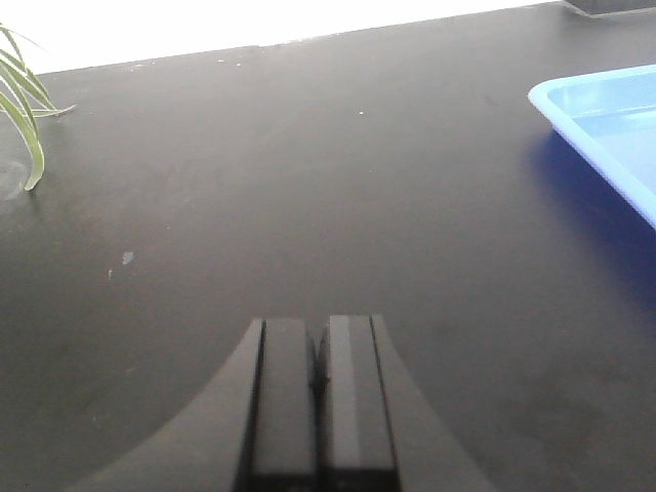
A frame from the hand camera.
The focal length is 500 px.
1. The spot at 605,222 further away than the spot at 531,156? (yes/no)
No.
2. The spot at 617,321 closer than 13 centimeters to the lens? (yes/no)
No.
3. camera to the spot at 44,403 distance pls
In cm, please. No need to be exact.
27 centimeters.
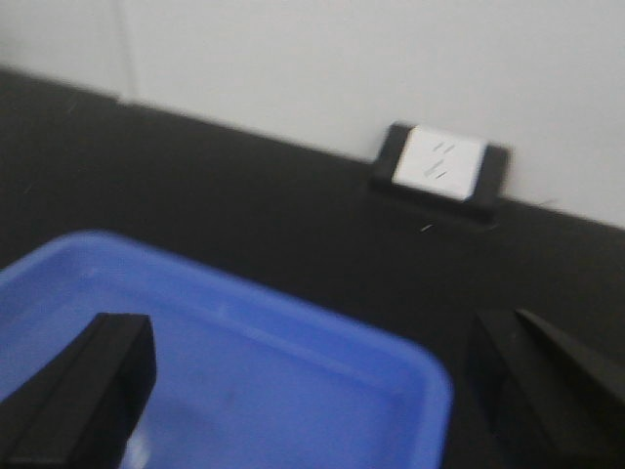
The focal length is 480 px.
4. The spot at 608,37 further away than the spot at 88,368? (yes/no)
Yes.
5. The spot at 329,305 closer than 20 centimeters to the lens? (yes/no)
No.
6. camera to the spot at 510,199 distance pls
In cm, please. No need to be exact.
62 centimeters.
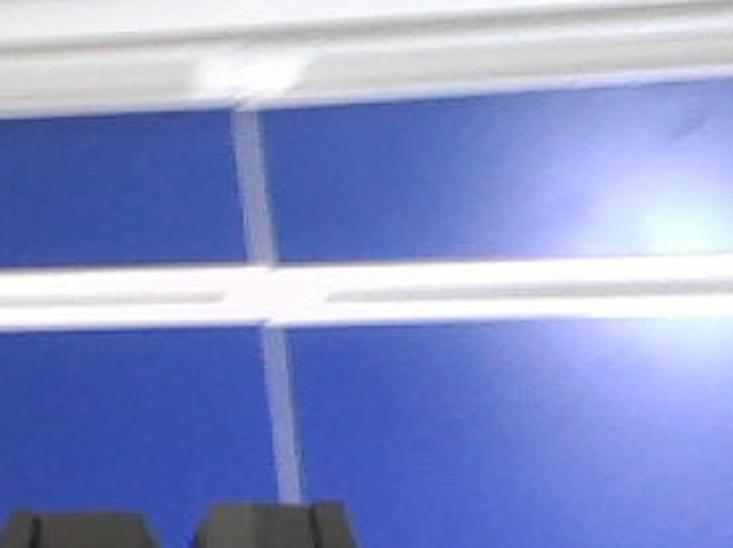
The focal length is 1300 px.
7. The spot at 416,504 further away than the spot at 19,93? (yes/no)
Yes.
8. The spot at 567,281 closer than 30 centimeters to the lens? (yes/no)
No.
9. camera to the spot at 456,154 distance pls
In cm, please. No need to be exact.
67 centimeters.
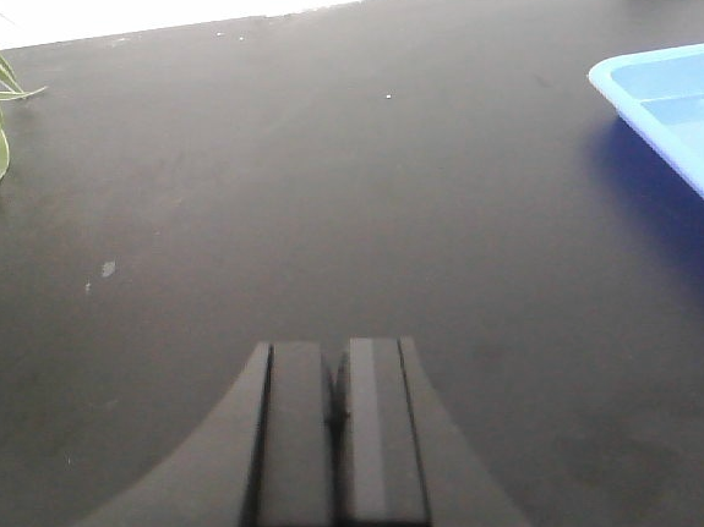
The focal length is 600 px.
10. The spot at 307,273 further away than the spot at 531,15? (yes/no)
No.
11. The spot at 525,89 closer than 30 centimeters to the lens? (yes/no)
No.
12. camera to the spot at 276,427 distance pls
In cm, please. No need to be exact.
9 centimeters.
